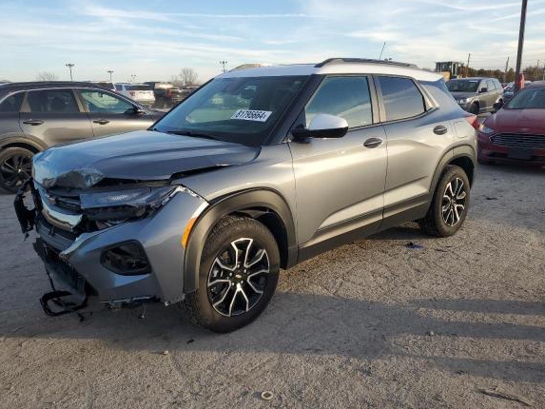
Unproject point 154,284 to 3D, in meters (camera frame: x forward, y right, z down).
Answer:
(2.71, -0.69, 0.47)

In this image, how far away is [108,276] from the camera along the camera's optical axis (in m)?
2.69

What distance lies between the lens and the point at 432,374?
2779 millimetres

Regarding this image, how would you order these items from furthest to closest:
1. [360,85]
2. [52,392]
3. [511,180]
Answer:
[511,180] > [360,85] > [52,392]

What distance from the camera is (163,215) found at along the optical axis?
2.69 metres

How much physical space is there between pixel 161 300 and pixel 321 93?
2060 millimetres

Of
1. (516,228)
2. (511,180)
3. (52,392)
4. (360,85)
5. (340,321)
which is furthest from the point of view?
(511,180)

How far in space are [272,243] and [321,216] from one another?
0.56m

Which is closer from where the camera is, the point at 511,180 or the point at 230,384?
the point at 230,384

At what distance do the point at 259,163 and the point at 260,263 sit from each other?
706 millimetres

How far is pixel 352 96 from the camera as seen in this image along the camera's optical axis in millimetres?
4060

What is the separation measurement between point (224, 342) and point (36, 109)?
624 cm

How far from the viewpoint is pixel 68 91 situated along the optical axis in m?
7.97

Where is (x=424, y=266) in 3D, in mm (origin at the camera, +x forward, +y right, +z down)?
(4402, 1413, 579)

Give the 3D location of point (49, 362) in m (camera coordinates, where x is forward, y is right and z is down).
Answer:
(2.89, -1.38, 0.98)

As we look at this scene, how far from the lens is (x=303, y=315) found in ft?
11.4

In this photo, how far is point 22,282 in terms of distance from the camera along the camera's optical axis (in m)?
4.01

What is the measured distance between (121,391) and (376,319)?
1804mm

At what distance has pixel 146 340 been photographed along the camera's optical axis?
3142mm

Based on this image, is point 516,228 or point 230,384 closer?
point 230,384

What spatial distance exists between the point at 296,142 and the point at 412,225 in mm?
2715

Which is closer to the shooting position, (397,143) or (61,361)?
(61,361)

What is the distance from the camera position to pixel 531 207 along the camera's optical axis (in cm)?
644
